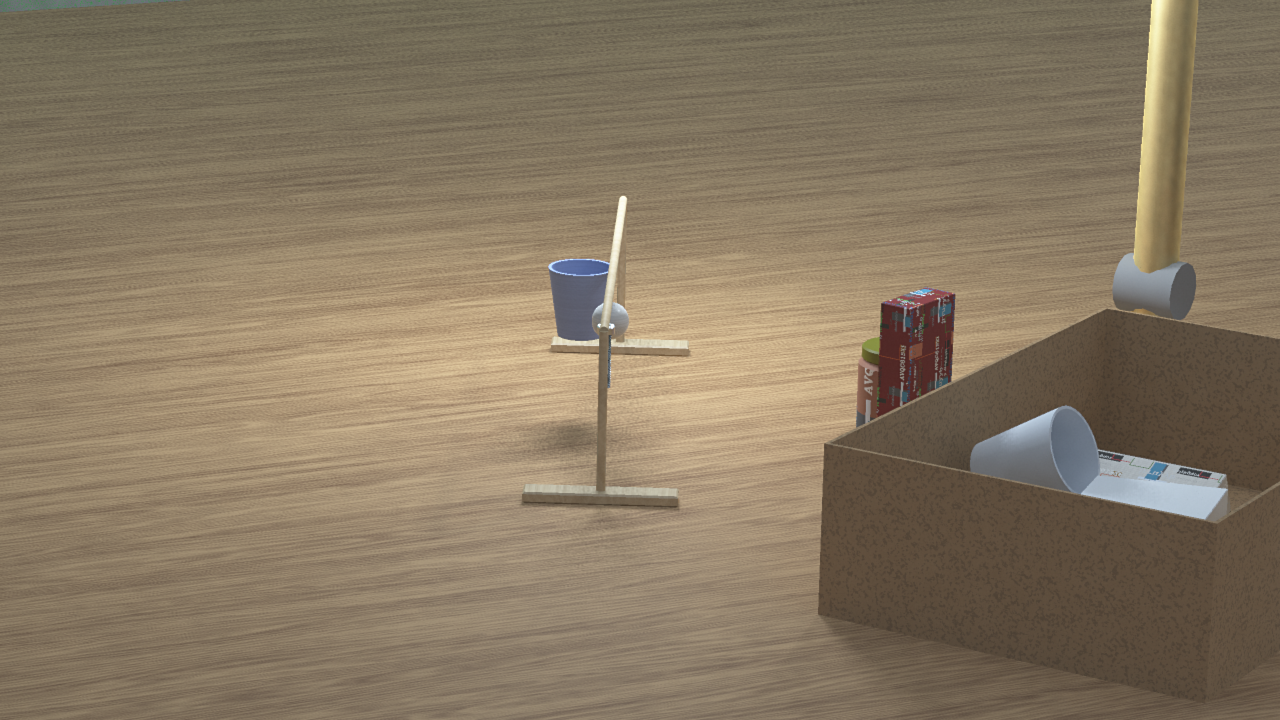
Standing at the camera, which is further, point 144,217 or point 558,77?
point 558,77

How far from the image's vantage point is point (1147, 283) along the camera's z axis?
171.58 inches

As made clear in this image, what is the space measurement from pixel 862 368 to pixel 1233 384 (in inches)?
15.96

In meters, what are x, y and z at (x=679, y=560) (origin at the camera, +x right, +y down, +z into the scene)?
(0.039, 0.197, 3.845)

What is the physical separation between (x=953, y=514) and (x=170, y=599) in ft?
2.45

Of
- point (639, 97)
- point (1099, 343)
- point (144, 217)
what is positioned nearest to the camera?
point (1099, 343)

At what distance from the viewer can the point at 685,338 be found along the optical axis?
181.74 inches

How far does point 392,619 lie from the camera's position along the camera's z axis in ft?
12.02

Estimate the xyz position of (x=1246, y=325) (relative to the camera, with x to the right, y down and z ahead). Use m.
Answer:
(0.734, -0.042, 4.726)

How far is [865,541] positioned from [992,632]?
15.0 cm

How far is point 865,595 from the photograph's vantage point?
3669 millimetres

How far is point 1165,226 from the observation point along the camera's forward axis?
4.35m

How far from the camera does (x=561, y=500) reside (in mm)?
4004

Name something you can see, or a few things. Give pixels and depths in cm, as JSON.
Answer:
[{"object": "cup", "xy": [577, 296], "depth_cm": 422.3}]

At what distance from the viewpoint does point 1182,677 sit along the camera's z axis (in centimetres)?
350.6

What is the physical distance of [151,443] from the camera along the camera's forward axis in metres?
4.17

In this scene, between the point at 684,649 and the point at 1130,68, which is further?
the point at 1130,68

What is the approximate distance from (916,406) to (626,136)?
6.231 ft
